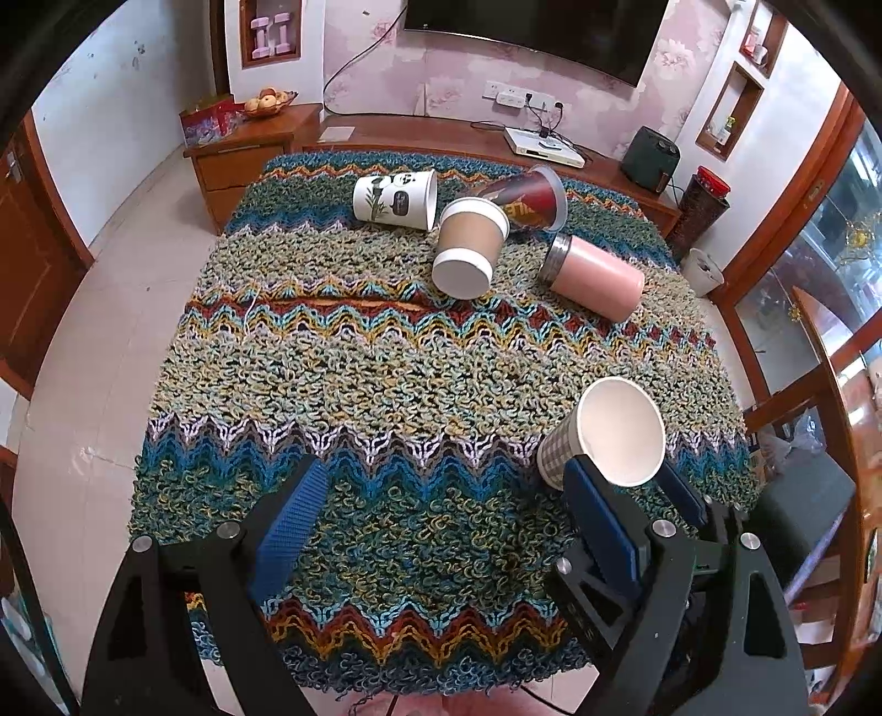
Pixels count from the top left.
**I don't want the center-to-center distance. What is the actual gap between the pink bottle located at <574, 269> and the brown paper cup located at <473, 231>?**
44 millimetres

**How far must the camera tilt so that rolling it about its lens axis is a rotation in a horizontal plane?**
31 degrees

